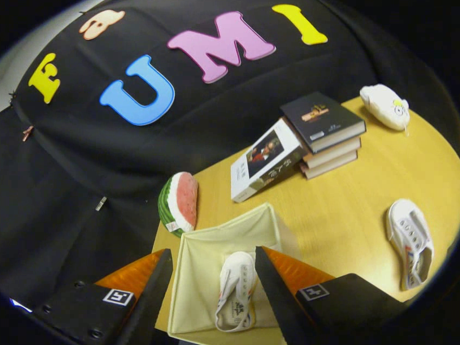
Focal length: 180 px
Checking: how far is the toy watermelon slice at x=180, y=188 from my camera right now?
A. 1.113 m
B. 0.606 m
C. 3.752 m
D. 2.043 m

B

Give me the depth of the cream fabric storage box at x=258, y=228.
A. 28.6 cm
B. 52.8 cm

A

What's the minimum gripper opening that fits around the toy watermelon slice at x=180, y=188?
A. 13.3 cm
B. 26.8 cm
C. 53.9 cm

A

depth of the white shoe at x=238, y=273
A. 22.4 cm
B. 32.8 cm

B

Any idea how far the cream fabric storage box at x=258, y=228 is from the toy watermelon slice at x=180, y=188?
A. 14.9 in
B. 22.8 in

A

